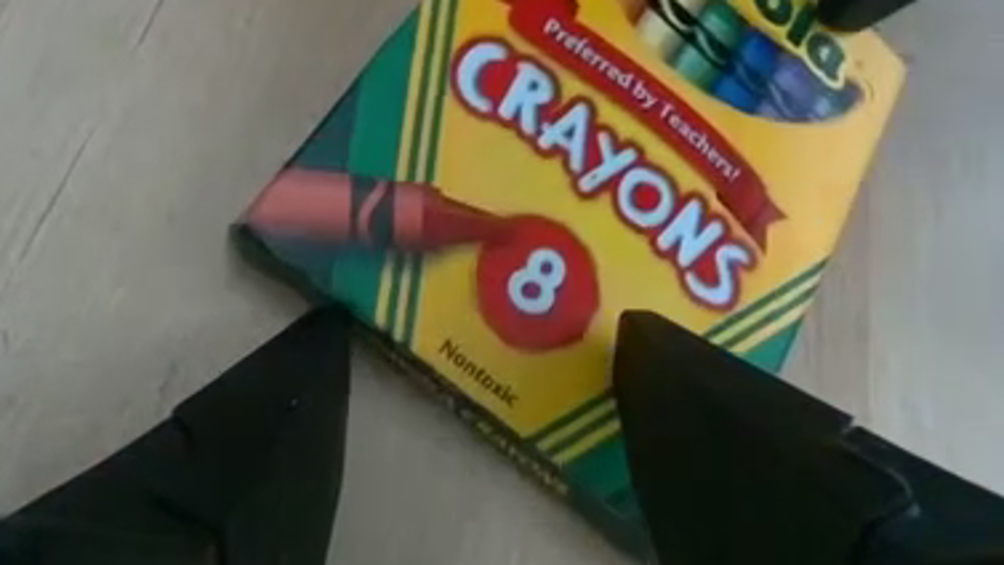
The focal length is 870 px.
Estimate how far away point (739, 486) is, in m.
0.075
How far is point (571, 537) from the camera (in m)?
0.110
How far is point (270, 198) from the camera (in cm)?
10.5
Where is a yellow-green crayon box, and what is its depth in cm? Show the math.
Position in the image: (584, 161)
Opposite edges: (419, 2), (805, 308)
Size in pixels = √((805 - 419)² + (308 - 2)²) = 493 px
Physical size ≈ 6.9 cm
Depth = focal length · physical size / size in pixels = 870 · 6.9 / 493 = 12.2 cm
